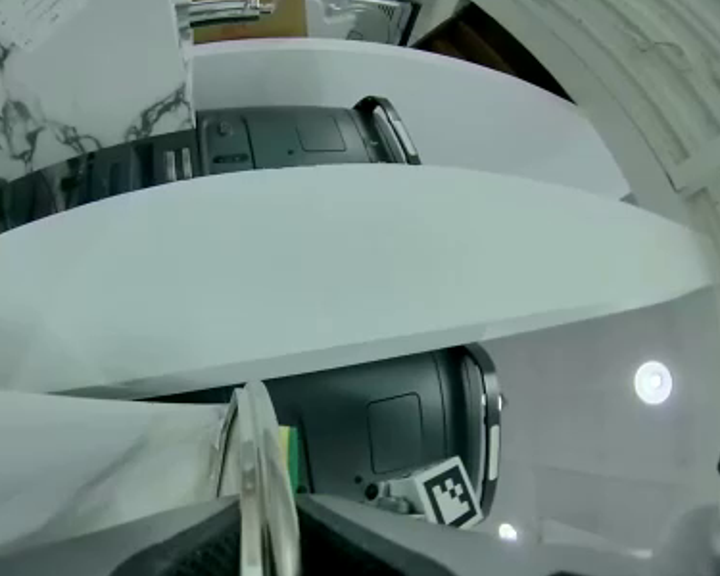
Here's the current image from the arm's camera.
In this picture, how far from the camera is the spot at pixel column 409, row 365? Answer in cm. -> 61.6 cm.
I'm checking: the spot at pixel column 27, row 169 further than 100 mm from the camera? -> Yes.
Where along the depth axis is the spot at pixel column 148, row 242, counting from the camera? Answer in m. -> 0.244 m.
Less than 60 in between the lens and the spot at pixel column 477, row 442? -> Yes.
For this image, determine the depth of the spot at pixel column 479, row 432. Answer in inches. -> 23.8 in.
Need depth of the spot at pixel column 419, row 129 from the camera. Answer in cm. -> 121.8 cm.
